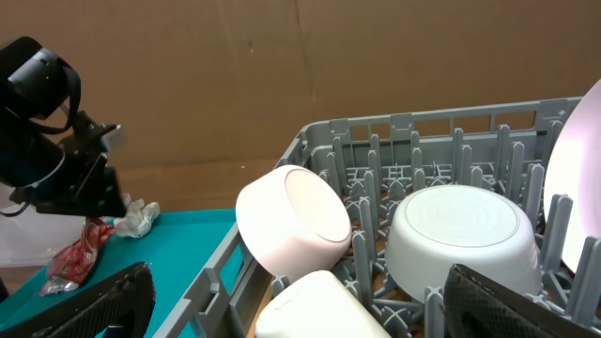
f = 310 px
The bowl at <460, 225> sits 0.179 m from the gripper's fingertips.
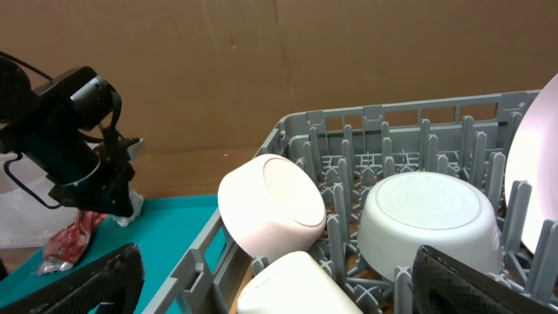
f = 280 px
The bowl at <427, 209> sits 0.179 m from the gripper's fingertips.
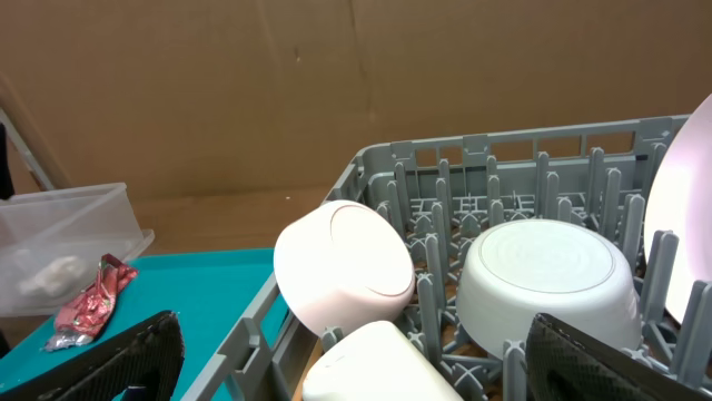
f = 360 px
The bowl at <545, 267> sits 0.179 m from the gripper's fingertips.
